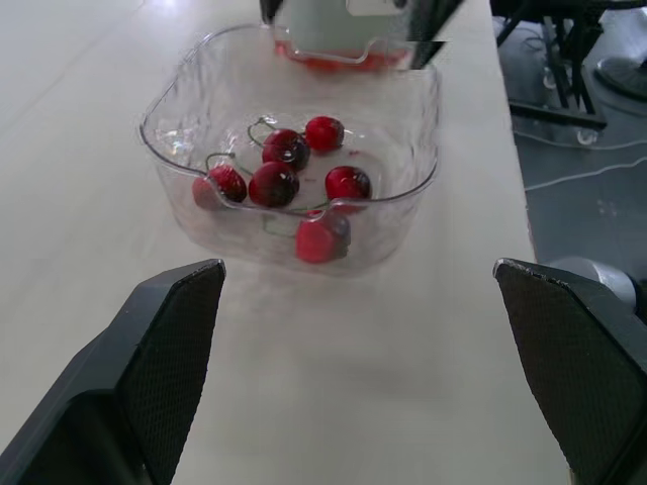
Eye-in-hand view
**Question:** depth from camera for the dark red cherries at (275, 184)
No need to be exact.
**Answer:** 25 centimeters.

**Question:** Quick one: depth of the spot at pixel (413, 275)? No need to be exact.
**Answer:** 24 centimeters.

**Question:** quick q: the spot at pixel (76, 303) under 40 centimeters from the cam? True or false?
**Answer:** True.

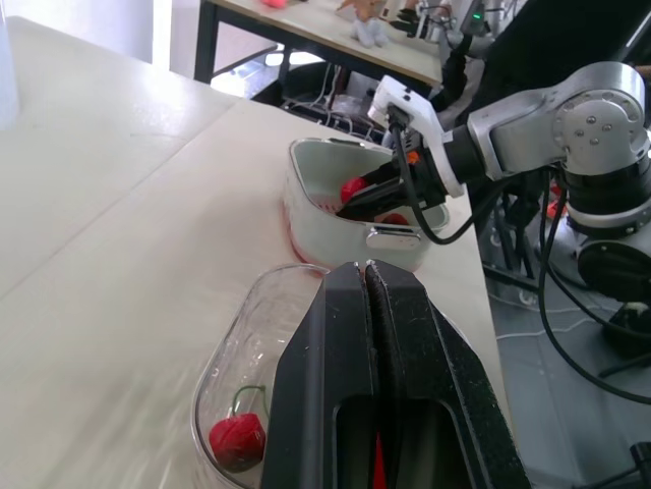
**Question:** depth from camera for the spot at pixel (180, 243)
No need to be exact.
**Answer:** 36 centimeters.

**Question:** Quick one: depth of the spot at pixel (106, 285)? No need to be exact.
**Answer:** 31 centimeters.

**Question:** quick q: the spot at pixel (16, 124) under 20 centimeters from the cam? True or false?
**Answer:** False.

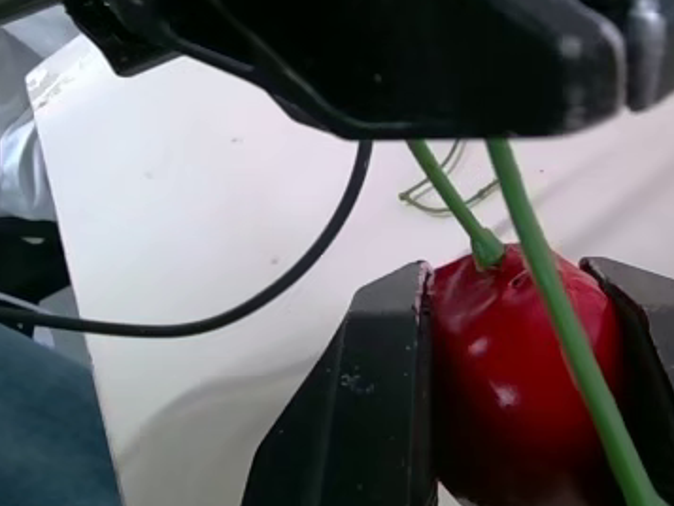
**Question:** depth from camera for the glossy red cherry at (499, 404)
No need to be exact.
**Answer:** 7 centimeters.

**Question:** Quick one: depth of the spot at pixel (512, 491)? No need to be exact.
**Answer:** 7 centimeters.

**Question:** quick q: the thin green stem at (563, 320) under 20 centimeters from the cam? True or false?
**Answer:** True.

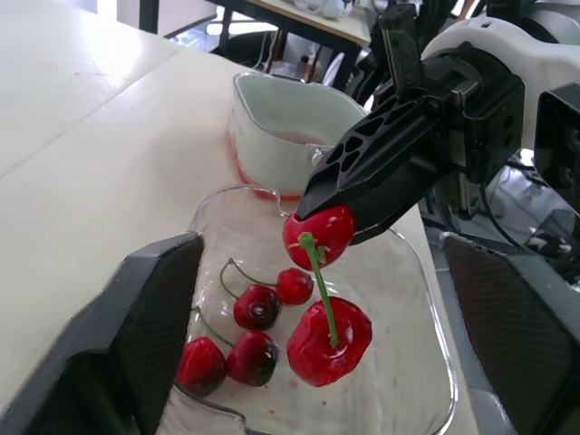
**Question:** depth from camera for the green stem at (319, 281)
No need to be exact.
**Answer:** 12 centimeters.

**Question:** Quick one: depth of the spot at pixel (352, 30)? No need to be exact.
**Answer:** 112 centimeters.

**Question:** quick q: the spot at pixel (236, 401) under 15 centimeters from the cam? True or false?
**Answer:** False.

